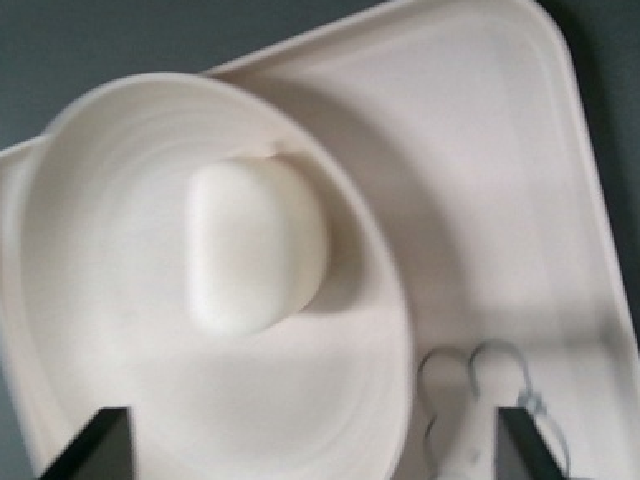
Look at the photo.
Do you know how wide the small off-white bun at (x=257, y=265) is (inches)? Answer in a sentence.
I'd say 2.0 inches.
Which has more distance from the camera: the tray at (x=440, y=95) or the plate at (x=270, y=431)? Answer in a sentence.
It's the plate.
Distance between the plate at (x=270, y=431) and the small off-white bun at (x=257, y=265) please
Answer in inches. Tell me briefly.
Roughly 3.6 inches in a straight line.
